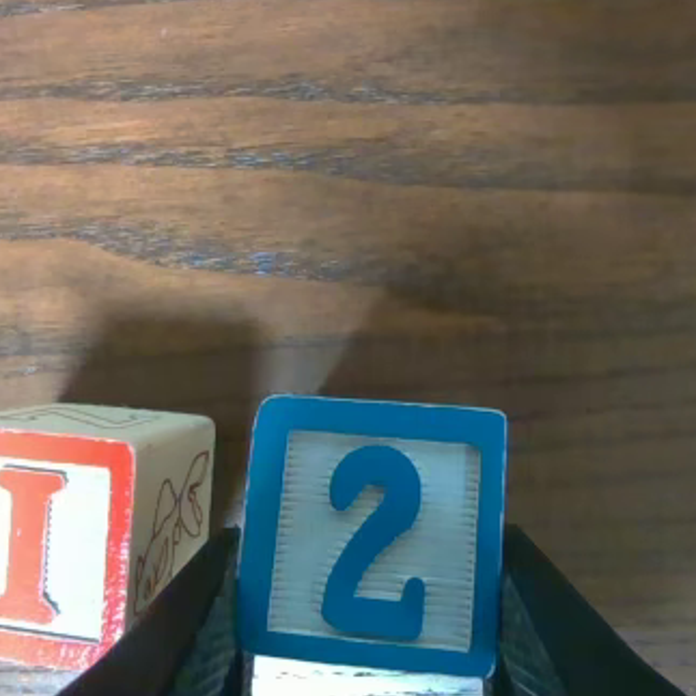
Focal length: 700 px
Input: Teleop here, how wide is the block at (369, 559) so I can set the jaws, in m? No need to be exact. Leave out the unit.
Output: 0.03
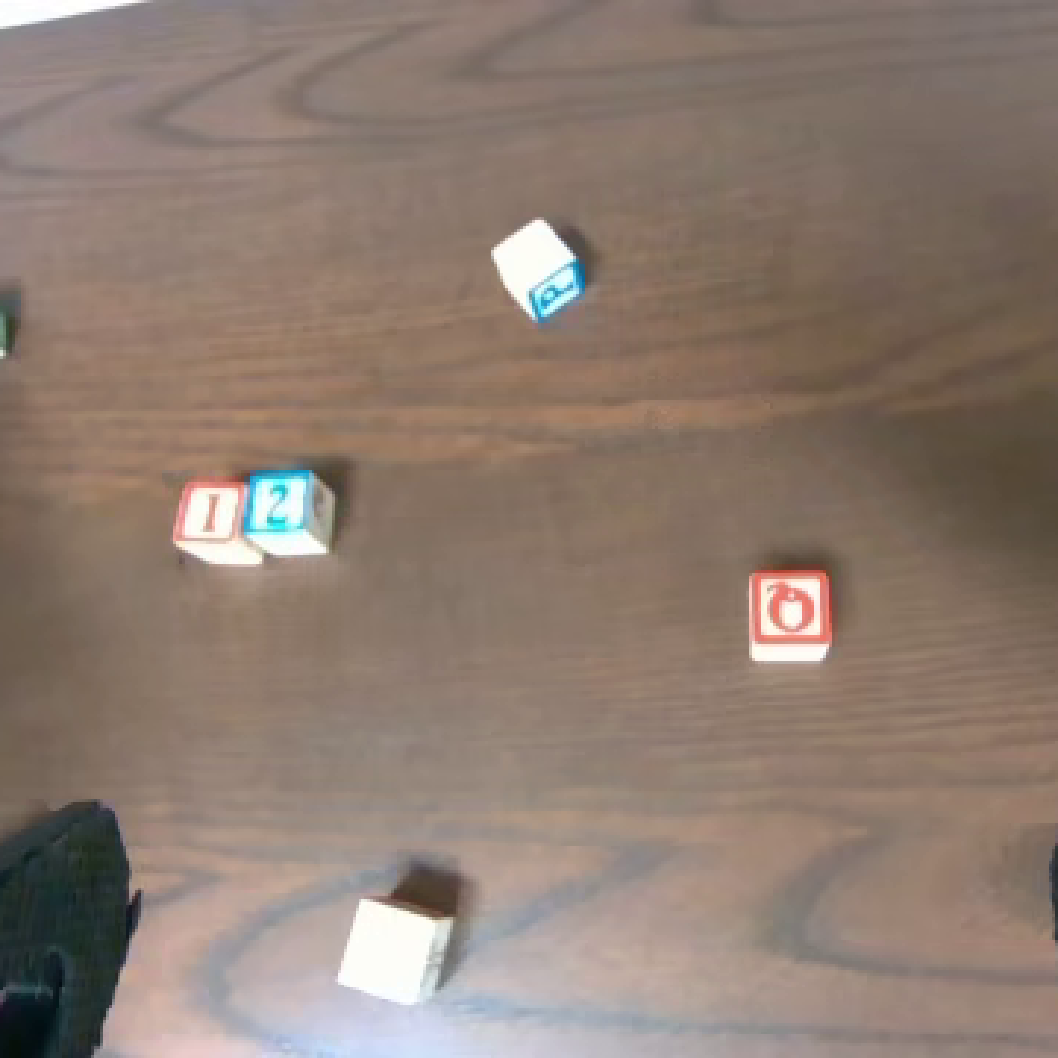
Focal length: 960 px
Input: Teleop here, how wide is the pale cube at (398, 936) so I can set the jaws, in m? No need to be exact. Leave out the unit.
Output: 0.04
